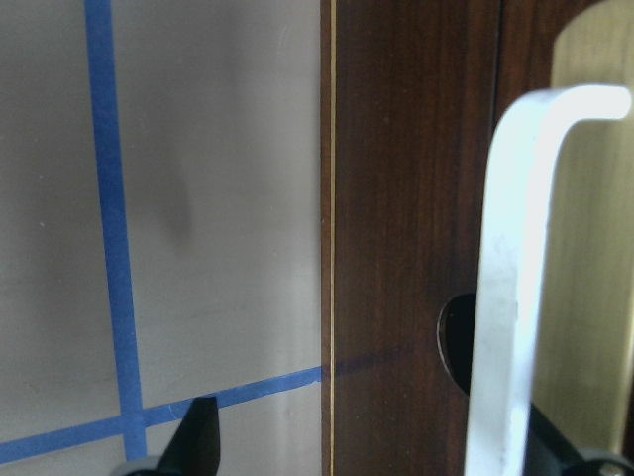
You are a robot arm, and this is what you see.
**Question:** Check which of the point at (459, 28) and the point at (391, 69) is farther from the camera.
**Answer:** Comparing the point at (391, 69) and the point at (459, 28), the more distant object is the point at (391, 69).

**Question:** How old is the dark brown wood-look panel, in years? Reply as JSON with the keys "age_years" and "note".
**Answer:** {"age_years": null, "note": "The age can't be told from the photo."}

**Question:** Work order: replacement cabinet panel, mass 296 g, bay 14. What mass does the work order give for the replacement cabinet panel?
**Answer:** The work order gives a mass of 296 g.

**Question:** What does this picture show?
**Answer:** A close-up view of a white curved handle in front of a beige panel and dark brown wood-look surfaces, with a grey surface marked by blue lines on the left and black gripper parts at the bottom.

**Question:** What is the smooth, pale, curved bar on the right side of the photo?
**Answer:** A white handle

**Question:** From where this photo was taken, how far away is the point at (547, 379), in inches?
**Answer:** The z-distance from the camera to the point at (547, 379) is 5.1 in.

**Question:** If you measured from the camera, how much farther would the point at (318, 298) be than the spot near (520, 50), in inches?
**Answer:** The depth gap between the spot near (520, 50) and the farther point at (318, 298) is 4.9 in.

